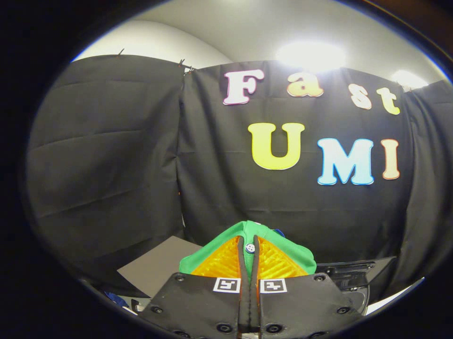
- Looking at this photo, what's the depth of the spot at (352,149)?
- The estimated depth of the spot at (352,149) from the camera is 66.0 centimeters.
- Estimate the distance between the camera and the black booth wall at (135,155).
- The black booth wall at (135,155) appears at a camera distance of 74.2 centimeters.
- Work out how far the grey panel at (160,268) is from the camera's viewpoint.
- By my estimate, the grey panel at (160,268) is 33.4 centimeters from the camera.
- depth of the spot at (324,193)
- The z-distance from the camera to the spot at (324,193) is 73.7 centimeters.
